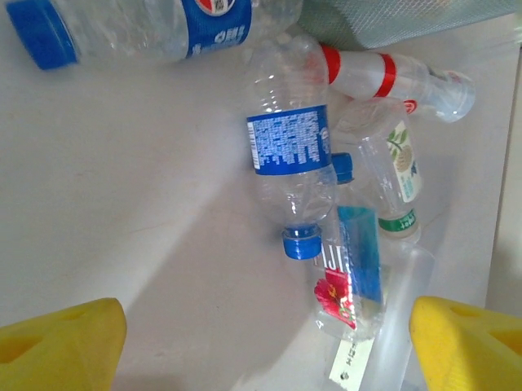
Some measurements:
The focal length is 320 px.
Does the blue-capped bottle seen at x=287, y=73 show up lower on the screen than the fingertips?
no
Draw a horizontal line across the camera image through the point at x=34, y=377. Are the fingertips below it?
no
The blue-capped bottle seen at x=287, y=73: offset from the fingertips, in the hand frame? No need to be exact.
14 millimeters to the right / 53 millimeters up / 153 millimeters forward
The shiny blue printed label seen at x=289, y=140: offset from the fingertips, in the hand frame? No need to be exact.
15 millimeters to the right / 14 millimeters up / 134 millimeters forward
